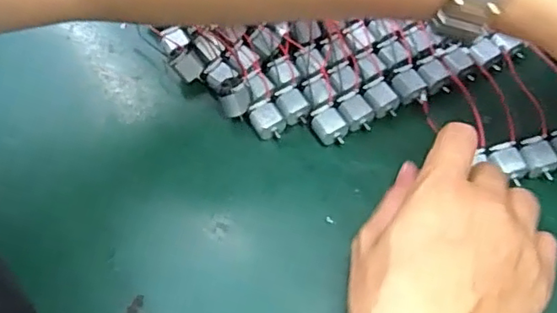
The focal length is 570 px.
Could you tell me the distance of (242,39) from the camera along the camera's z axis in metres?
0.40

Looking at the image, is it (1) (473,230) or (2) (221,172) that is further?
(2) (221,172)

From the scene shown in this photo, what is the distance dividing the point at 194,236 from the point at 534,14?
219mm

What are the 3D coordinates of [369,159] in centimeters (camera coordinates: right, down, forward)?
(5.8, 0.2, 36.6)

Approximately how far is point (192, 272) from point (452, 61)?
21.9 centimetres

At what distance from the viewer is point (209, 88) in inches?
15.60

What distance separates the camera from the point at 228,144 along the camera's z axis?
1.250 ft

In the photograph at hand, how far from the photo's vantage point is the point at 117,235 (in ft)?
1.16

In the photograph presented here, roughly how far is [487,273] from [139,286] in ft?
0.62

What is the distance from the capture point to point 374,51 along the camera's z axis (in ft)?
1.28

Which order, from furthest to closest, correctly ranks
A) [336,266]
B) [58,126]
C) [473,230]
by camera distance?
1. [58,126]
2. [336,266]
3. [473,230]

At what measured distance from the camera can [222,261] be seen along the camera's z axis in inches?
13.33

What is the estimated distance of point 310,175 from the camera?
36.4cm

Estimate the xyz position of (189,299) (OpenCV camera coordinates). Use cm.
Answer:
(-5.1, 8.2, 32.6)

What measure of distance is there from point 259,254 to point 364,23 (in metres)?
0.18

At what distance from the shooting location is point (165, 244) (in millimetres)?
346

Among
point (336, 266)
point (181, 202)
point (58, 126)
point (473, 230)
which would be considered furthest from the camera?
point (58, 126)

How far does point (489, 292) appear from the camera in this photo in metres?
0.25

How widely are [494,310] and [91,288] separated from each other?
0.22 metres

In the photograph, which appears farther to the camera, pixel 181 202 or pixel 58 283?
pixel 181 202

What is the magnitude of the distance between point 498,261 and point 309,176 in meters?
0.14

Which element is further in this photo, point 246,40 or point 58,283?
point 246,40

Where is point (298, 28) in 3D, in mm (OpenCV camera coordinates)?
(14, -88, 395)
